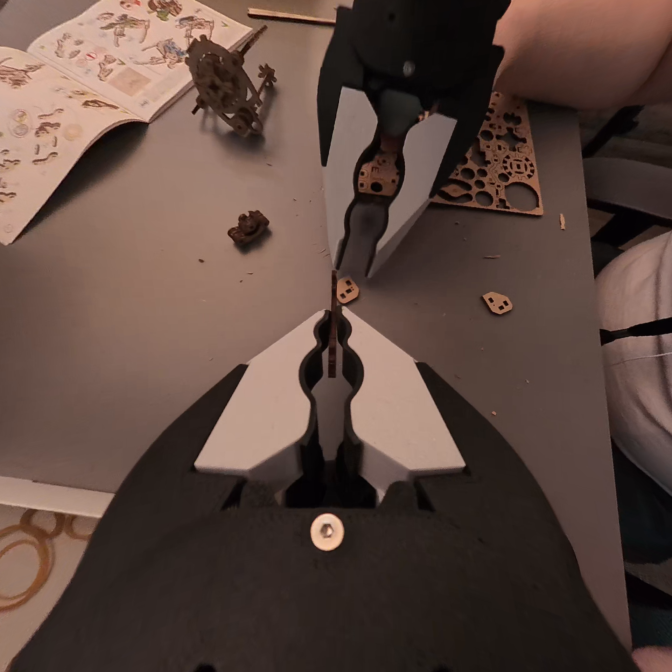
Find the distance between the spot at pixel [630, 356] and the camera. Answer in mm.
286

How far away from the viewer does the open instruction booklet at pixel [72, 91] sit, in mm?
235

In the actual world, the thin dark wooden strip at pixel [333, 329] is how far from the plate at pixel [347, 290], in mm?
91

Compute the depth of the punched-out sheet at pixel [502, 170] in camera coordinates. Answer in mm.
257

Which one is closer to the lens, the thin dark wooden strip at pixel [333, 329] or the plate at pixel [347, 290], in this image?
thin dark wooden strip

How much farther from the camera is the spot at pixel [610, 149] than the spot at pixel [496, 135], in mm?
974

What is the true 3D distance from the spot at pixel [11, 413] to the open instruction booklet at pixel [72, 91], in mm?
260

